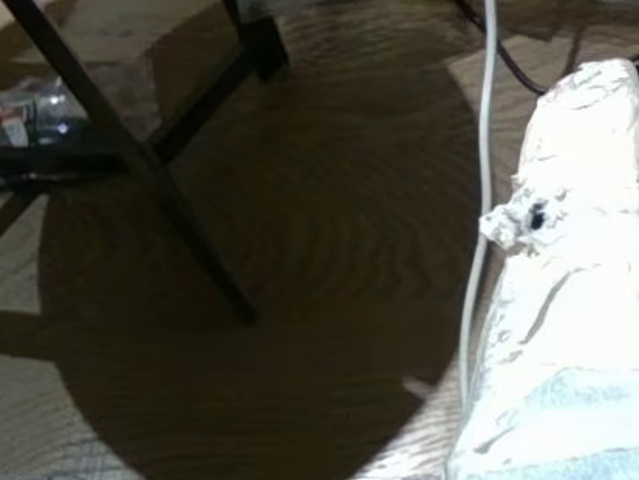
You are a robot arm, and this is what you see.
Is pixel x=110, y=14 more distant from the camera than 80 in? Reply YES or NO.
NO.
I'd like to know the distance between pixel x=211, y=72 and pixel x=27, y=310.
About 9.7 in.
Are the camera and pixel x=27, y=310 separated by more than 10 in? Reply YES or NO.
YES.
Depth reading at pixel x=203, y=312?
About 32.1 in.
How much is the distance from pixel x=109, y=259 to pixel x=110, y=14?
About 9.9 in.
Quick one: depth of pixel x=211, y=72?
About 36.1 in.
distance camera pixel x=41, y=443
About 31.4 in.
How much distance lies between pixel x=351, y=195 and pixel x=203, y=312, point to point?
About 5.7 in.
